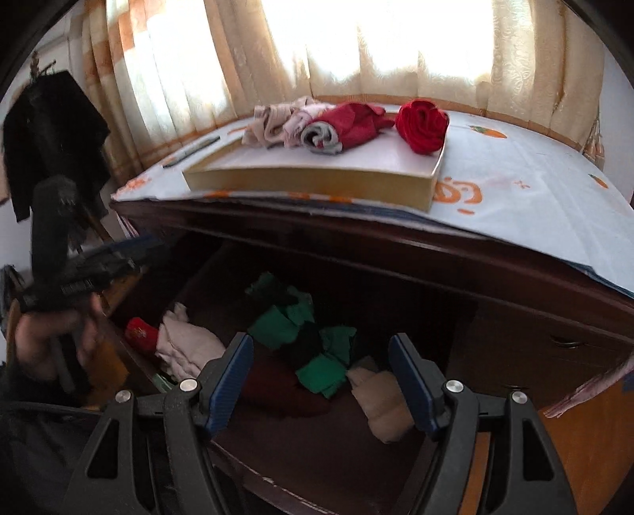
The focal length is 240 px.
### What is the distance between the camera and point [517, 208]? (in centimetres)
Approximately 15.5 centimetres

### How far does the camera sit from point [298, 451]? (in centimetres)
Approximately 19.2 centimetres

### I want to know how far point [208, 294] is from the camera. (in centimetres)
Approximately 36.6 centimetres

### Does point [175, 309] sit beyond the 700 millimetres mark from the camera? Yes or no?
No

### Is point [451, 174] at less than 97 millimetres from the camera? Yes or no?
No

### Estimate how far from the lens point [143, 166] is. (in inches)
Approximately 45.8 inches

